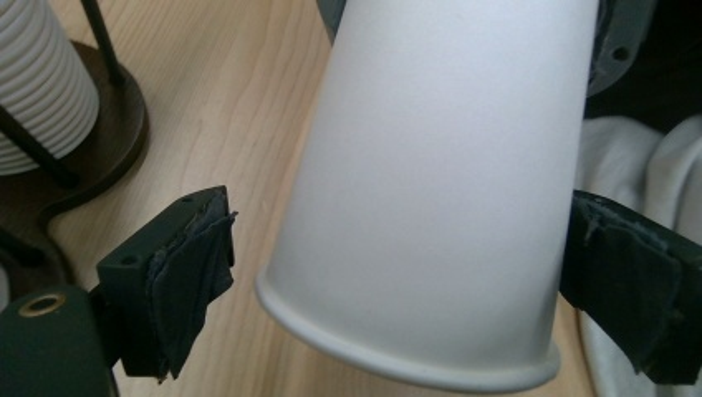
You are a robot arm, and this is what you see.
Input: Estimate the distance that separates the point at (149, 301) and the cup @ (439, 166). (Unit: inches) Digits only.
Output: 2
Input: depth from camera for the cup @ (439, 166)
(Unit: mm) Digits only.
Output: 56
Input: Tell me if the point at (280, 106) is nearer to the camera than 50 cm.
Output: Yes.
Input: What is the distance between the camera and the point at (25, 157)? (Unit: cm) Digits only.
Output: 16
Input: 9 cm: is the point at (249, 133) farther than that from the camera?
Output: Yes.
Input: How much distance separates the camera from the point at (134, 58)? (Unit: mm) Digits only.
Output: 220
